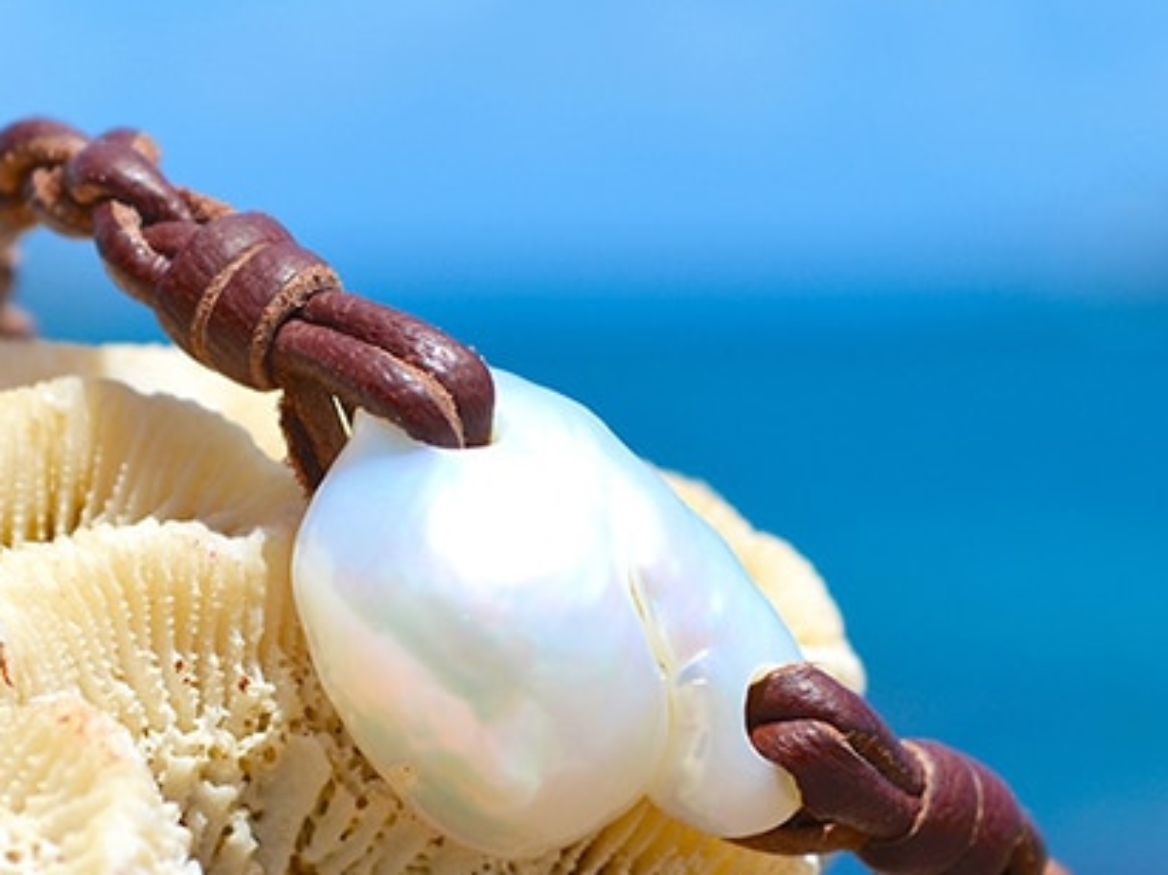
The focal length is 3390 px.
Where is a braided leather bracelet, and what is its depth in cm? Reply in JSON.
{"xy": [453, 401], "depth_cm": 11.9}
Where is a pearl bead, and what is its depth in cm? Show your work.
Position in the image: (538, 634)
Edges: (322, 481), (794, 811)
Span in the image = sqrt((794 - 322)**2 + (811 - 481)**2) = 576 px
Physical span ~ 2.0 cm
Depth = focal length * physical span / span in the image = 3390 * 2.0 / 576 = 11.8 cm
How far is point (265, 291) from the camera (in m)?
0.123
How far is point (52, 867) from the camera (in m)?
0.112
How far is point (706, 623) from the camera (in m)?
0.122
